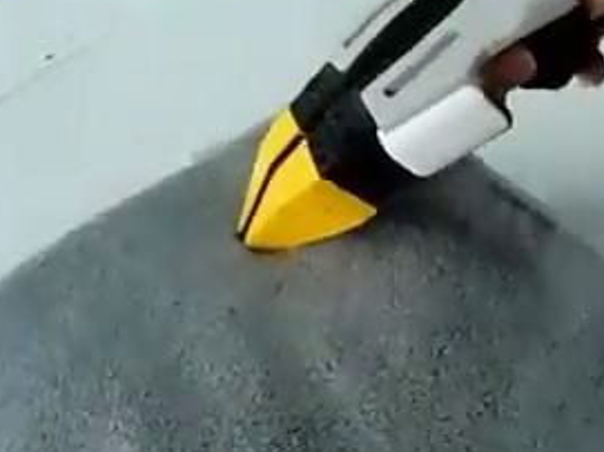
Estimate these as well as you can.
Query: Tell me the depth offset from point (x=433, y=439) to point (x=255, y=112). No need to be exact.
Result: 5 in
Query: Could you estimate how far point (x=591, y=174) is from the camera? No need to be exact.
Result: 8 in
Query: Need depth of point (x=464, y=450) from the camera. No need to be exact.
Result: 5 in
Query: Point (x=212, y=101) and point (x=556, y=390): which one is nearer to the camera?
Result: point (x=556, y=390)
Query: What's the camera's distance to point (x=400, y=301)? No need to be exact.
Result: 6 in
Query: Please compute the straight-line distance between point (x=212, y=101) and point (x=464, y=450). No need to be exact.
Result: 9 in
